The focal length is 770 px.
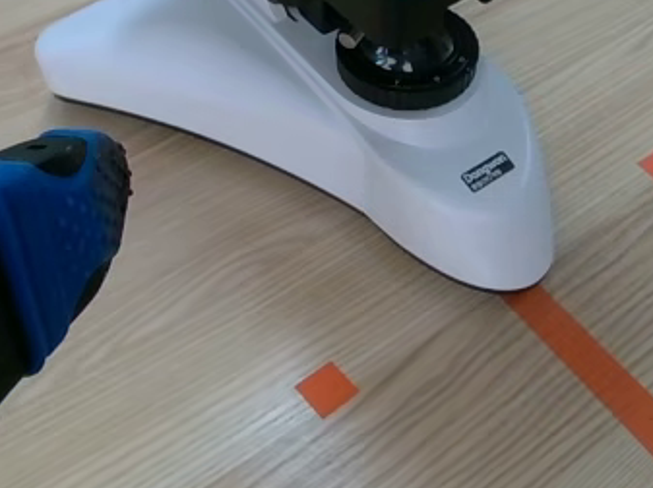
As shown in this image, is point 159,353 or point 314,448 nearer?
point 314,448

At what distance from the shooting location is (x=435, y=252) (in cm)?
33.6

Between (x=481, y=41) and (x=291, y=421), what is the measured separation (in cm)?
25.9

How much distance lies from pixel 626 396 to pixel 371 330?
0.114 meters

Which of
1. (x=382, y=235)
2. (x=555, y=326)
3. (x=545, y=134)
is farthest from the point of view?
(x=545, y=134)

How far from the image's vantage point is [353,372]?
0.338m

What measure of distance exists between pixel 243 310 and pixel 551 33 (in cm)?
25.9

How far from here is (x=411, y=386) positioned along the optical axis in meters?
0.333

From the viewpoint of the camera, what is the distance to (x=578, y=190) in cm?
38.7

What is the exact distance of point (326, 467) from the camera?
315 millimetres

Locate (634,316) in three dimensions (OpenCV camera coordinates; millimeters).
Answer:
(141, 33, 346)

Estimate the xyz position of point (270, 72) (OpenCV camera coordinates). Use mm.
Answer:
(-26, -81, 357)

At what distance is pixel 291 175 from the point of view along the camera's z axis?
0.401 meters

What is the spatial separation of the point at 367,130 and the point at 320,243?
2.78 inches

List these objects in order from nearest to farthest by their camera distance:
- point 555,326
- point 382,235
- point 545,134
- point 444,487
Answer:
point 444,487, point 555,326, point 382,235, point 545,134

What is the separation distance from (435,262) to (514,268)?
0.115 ft

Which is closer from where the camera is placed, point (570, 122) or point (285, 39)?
point (285, 39)

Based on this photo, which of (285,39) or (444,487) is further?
(285,39)

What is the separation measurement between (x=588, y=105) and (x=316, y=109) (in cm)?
17.3

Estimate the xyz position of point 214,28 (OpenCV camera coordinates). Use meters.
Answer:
(-0.056, -0.108, 0.377)

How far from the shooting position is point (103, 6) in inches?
15.97

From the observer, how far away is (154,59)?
0.382 m

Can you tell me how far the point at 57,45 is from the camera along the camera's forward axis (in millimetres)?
404
